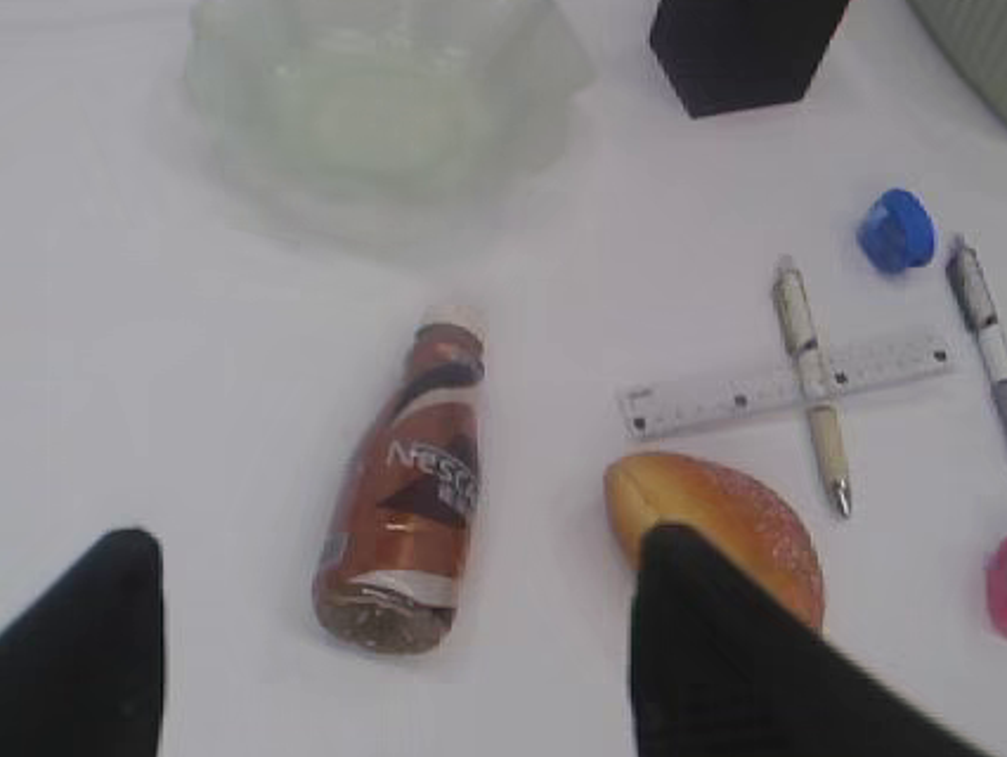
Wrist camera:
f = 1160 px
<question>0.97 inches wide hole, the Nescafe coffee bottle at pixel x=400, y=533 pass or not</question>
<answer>Nope.</answer>
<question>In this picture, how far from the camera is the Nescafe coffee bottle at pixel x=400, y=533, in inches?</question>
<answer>17.9 inches.</answer>
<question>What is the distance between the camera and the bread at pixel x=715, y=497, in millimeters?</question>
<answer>471 millimeters.</answer>
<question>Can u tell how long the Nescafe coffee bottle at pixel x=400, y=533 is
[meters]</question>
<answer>0.157 meters.</answer>
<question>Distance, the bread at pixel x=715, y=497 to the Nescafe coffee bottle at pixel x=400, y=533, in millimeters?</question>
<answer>129 millimeters.</answer>
